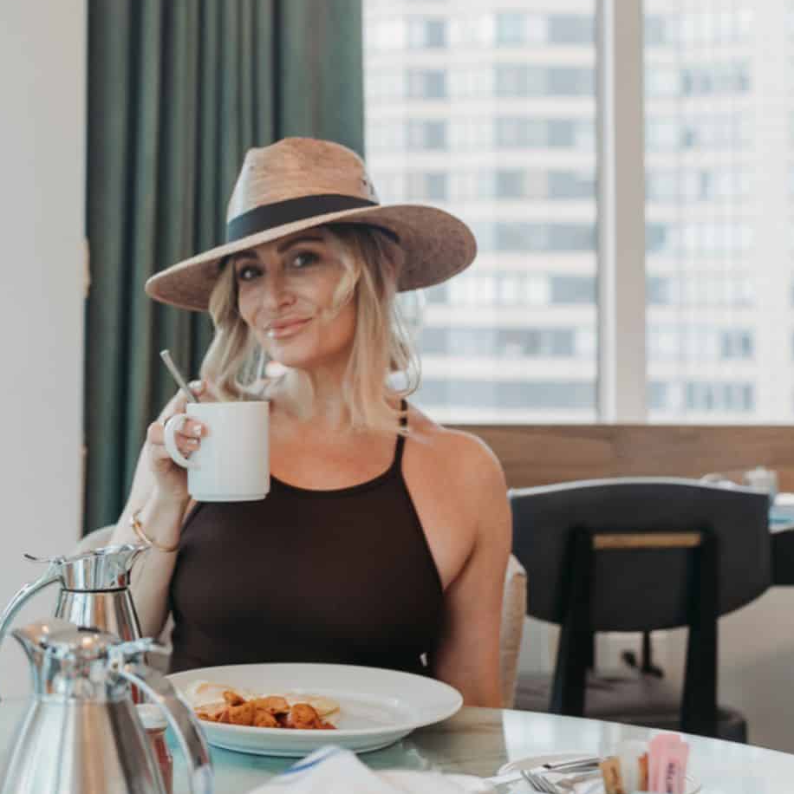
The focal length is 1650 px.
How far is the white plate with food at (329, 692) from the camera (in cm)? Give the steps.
Opposite edges: (187, 706), (462, 706)
Real size ≈ 23.1 cm
Apparent size = 462 - 187 = 275 px
Distance from the camera = focal length × real size / apparent size = 1650 × 23.1 / 275 = 138.6 cm
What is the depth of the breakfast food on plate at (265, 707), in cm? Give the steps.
Opposite edges: (191, 701), (336, 720)
Real size ≈ 11.8 cm
Apparent size = √((336 - 191)² + (720 - 701)²) = 146 px
Distance from the camera = focal length × real size / apparent size = 1650 × 11.8 / 146 = 133.4 cm
